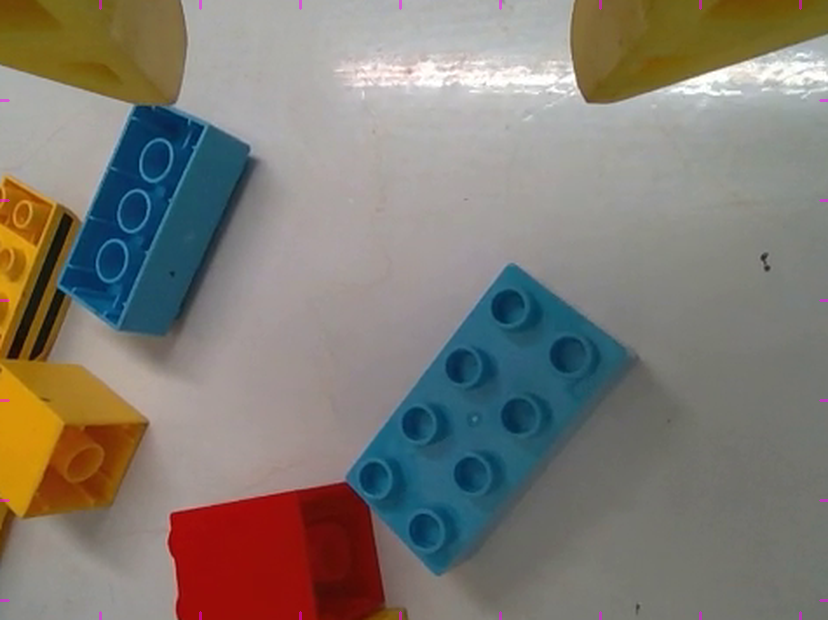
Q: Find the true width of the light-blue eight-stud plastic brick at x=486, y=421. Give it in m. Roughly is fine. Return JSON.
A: {"result_m": 0.03}
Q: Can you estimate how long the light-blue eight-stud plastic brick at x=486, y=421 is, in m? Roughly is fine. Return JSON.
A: {"result_m": 0.06}
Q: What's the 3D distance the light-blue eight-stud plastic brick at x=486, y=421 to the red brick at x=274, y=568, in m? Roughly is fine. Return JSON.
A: {"result_m": 0.06}
